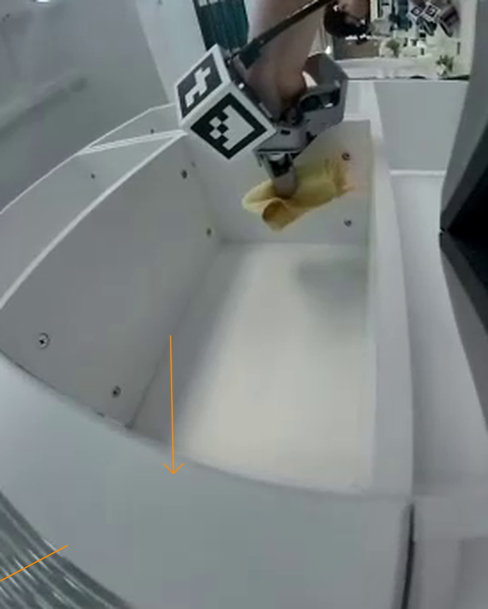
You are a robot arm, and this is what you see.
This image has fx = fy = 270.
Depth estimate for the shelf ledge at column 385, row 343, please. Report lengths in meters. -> about 0.113 metres
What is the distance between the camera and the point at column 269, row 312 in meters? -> about 0.439 metres
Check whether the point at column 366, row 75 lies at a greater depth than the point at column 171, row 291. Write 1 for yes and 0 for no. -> 1
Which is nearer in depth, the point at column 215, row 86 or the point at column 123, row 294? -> the point at column 215, row 86
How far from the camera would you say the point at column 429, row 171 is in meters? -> about 0.532 metres
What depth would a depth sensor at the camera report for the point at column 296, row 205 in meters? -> about 0.351 metres
